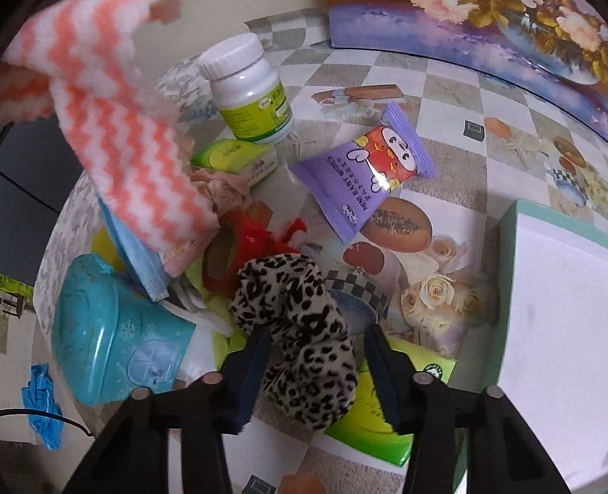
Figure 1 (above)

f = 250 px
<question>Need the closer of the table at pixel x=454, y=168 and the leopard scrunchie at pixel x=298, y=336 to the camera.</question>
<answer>The leopard scrunchie</answer>
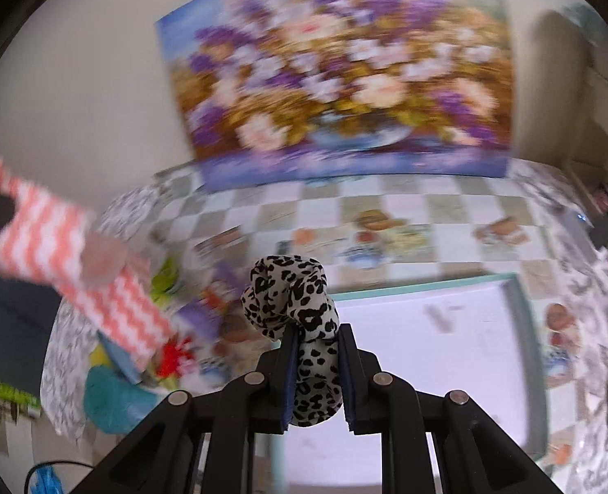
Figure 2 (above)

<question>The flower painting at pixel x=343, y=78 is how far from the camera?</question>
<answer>31.3cm</answer>
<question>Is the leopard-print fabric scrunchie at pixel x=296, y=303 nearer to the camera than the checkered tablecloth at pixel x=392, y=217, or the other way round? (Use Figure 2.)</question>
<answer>The leopard-print fabric scrunchie</answer>
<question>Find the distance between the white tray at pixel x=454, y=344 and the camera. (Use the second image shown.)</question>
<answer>22.4cm</answer>
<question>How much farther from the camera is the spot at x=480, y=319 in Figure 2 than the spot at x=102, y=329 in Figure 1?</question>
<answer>14.2cm</answer>
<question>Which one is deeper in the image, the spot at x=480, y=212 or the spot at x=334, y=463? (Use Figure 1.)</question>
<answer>The spot at x=480, y=212</answer>
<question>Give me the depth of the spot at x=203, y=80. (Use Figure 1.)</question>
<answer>34.1cm</answer>
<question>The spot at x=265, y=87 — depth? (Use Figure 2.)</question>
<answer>34.0cm</answer>
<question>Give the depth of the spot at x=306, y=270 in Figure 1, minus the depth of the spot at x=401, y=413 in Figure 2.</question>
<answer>6.3cm</answer>
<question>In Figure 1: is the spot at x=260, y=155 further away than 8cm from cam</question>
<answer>Yes</answer>
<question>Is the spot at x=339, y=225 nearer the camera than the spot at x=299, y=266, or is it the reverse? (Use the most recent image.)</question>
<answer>The spot at x=299, y=266</answer>
